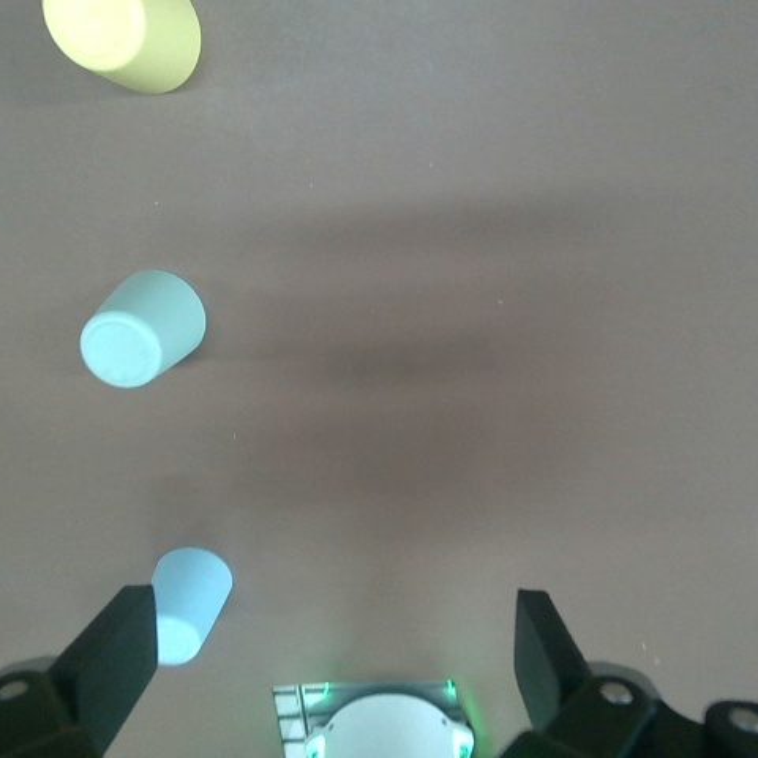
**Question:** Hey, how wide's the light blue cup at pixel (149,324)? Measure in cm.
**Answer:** 6 centimeters

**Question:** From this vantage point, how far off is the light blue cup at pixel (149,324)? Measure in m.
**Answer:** 0.42 meters

